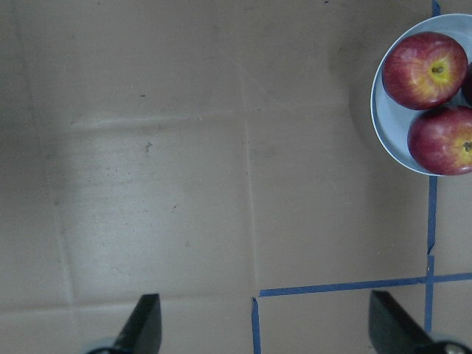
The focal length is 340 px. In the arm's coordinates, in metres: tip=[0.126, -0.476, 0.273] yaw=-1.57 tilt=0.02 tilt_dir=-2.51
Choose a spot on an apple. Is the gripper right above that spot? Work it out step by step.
Apple: at (425, 68)
Going straight down, the gripper lands at: (246, 197)
Offset right in the image ≈ 0.177 m
Offset up in the image ≈ 0.139 m
Image right, in the arm's axes = (cos(yaw), sin(yaw)) = (cos(-1.57), sin(-1.57)) = (0.001, -1.000)
Image up, in the arm's axes = (-sin(yaw), cos(yaw)) = (1.000, 0.001)
Move = offset right × image right + offset up × image up = 0.177 × (0.001, -1.000) + 0.139 × (1.000, 0.001) = (0.139, -0.177) m
Target = tip + move = (0.126, -0.476) + (0.139, -0.177) = (0.265, -0.653) m
Distance to move = √(0.139² + (-0.177)²) = 0.225 m
Lined up (within 0.02 m)? 0.225 ≥ 0.02, so no
